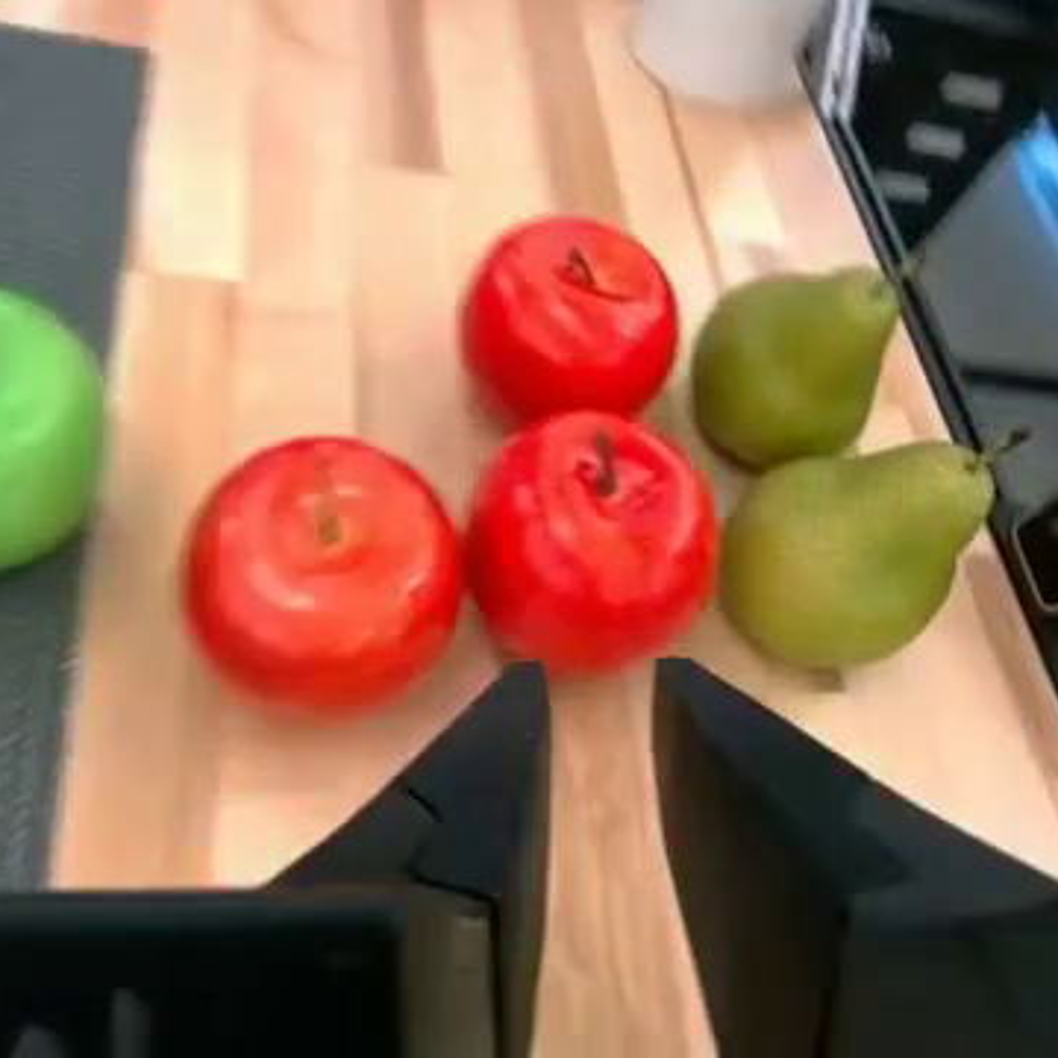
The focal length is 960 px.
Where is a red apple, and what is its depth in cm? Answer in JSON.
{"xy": [571, 307], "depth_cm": 31.9}
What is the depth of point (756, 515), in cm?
32.8
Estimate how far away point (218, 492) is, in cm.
25.5
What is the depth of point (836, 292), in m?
0.335
